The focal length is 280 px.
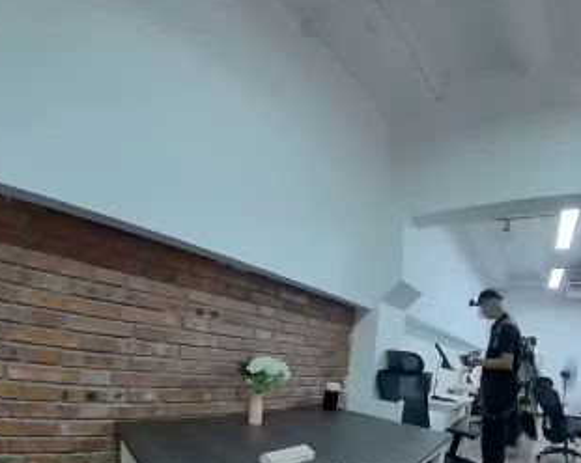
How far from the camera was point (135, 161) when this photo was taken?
0.969 metres

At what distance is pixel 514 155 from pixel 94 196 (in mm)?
2240

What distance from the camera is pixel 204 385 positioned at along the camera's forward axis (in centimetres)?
105.7

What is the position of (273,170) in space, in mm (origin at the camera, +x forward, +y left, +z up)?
(1419, 82, 293)

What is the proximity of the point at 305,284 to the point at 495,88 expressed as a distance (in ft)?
6.989

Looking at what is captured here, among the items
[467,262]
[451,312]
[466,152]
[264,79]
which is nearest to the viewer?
[264,79]

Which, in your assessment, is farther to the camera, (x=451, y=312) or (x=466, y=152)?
(x=451, y=312)

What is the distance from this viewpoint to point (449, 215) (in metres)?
1.866

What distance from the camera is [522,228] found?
3.325m

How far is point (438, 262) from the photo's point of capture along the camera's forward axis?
3.003 meters

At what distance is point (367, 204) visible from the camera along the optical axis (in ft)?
6.542

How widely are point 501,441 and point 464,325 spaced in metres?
2.540

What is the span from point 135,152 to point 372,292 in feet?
5.117

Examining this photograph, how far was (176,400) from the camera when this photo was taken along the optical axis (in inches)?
37.77

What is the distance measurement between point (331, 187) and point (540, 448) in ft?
14.021

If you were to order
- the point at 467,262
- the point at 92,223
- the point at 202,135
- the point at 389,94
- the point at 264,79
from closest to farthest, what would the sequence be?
1. the point at 92,223
2. the point at 202,135
3. the point at 264,79
4. the point at 389,94
5. the point at 467,262

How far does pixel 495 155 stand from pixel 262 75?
61.01 inches

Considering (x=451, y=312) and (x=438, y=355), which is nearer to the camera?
(x=438, y=355)

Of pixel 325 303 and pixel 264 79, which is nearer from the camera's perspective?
pixel 264 79

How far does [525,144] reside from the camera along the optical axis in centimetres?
157.4

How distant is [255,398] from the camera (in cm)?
101.9

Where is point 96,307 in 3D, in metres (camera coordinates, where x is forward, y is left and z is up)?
(0.883, 0.680, -0.218)

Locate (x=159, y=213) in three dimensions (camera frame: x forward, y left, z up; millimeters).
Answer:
(991, 452, 76)
